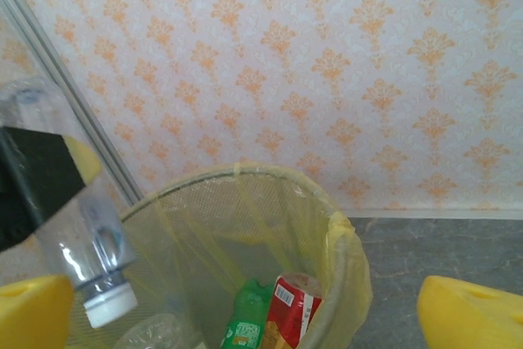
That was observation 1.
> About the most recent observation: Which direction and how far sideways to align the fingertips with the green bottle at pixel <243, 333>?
0.2 cm to the left.
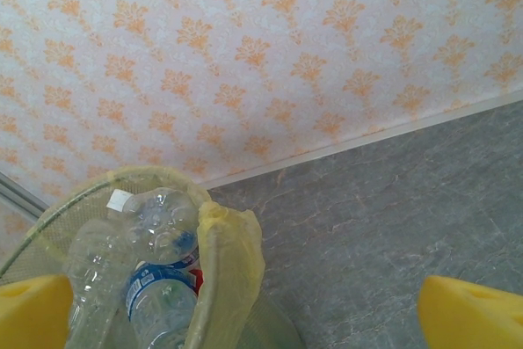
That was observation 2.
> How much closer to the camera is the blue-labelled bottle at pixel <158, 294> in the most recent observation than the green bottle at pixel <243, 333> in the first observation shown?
8.5 cm.
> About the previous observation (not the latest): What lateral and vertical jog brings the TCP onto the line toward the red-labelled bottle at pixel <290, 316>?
4.3 cm to the right; 20.2 cm down.
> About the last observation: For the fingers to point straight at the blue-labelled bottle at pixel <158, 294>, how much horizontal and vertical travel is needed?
7.7 cm to the left; 16.3 cm down.
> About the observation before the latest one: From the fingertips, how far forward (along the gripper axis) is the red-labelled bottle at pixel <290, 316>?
Approximately 16.2 cm.
